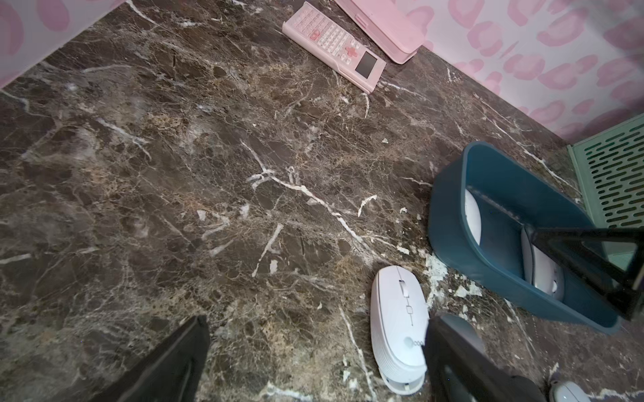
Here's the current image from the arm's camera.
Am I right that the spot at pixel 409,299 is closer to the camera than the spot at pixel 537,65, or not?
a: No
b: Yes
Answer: b
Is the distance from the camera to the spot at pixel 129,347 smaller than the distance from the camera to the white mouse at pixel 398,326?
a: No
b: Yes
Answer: b
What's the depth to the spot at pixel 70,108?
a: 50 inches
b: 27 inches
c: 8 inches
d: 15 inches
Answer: c
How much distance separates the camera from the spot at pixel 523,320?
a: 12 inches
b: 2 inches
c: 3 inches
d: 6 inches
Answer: a
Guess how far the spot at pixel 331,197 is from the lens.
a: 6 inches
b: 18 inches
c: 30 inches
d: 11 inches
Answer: d
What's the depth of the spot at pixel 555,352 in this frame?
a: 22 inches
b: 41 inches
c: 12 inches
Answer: c
